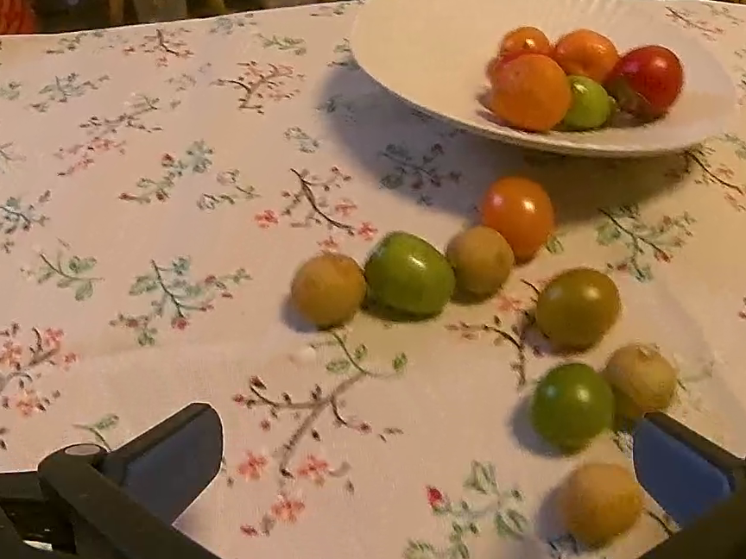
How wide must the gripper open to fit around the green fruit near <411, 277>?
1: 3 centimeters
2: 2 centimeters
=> 1
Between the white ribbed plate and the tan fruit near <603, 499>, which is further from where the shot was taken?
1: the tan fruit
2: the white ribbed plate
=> 2
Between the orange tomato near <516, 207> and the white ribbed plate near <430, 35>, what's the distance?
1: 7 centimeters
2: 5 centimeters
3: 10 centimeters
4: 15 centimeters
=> 4
